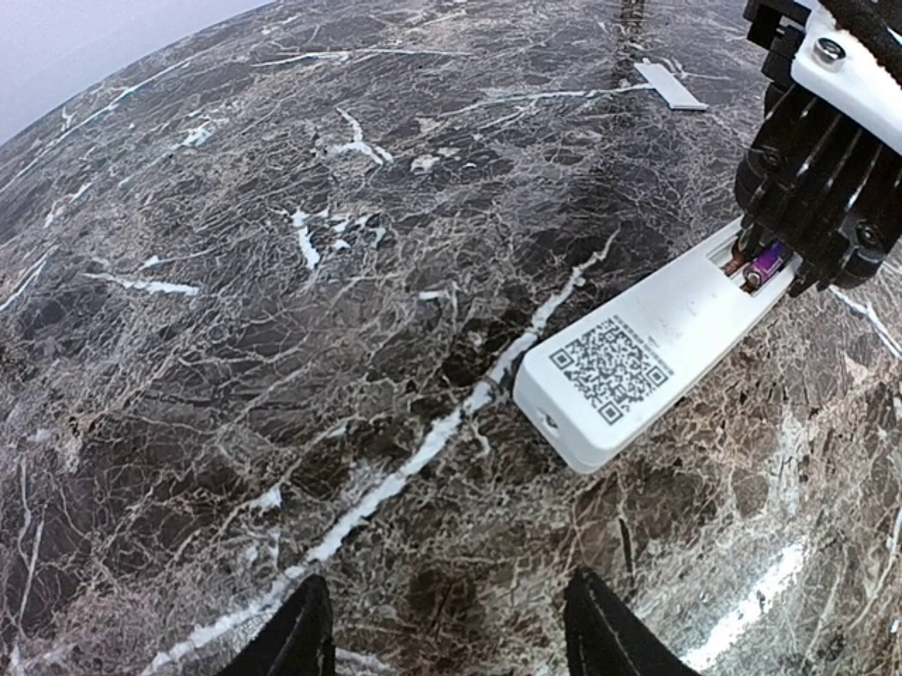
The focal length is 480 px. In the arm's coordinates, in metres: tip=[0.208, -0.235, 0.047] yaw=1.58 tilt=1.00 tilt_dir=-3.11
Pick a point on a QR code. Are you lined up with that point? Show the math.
QR code: at (609, 362)
Where the gripper would land, going straight down: (454, 602)
Gap right in the image ≈ 0.046 m
Gap up in the image ≈ 0.062 m
Image right, in the arm's axes = (cos(yaw), sin(yaw)) = (cos(1.58), sin(1.58)) = (-0.009, 1.000)
Image up, in the arm's axes = (-sin(yaw), cos(yaw)) = (-1.000, -0.009)
Move = gap right × image right + gap up × image up = 0.046 × (-0.009, 1.000) + 0.062 × (-1.000, -0.009) = (-0.062, 0.045) m
Target = tip + move = (0.208, -0.235) + (-0.062, 0.045) = (0.146, -0.190) m
Length of the move = √((-0.062)² + 0.045²) = 0.077 m
Lined up (within 0.02 m)? 0.077 ≥ 0.02, so no
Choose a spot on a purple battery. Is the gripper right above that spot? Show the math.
Purple battery: at (765, 266)
Where the gripper would land, going straight down: (454, 602)
Gap right in the image ≈ 0.123 m
Gap up in the image ≈ 0.103 m
Image right, in the arm's axes = (cos(yaw), sin(yaw)) = (cos(1.58), sin(1.58)) = (-0.009, 1.000)
Image up, in the arm's axes = (-sin(yaw), cos(yaw)) = (-1.000, -0.009)
Move = gap right × image right + gap up × image up = 0.123 × (-0.009, 1.000) + 0.103 × (-1.000, -0.009) = (-0.104, 0.122) m
Target = tip + move = (0.208, -0.235) + (-0.104, 0.122) = (0.104, -0.113) m
Length of the move = √((-0.104)² + 0.122²) = 0.160 m
Lined up (within 0.02 m)? 0.160 ≥ 0.02, so no
